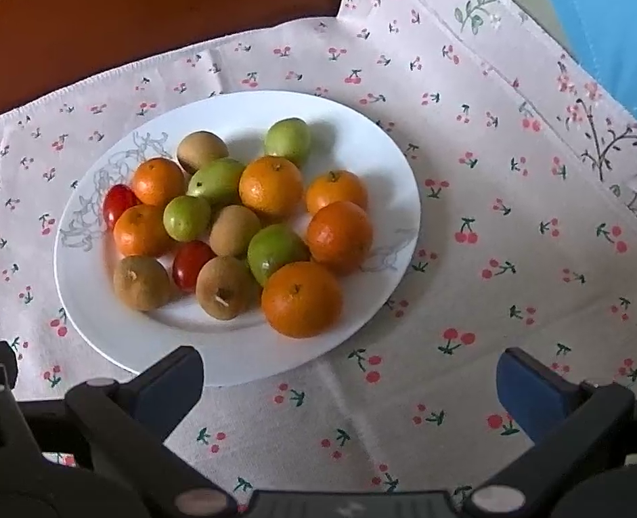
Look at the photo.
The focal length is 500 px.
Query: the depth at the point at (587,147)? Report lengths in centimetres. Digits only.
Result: 21.8
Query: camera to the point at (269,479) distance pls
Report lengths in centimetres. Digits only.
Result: 19.6
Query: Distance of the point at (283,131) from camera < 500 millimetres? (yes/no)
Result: yes
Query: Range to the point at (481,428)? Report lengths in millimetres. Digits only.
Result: 199
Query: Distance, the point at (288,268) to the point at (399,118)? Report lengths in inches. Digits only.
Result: 6.4
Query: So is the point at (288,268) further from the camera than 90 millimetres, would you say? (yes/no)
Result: yes
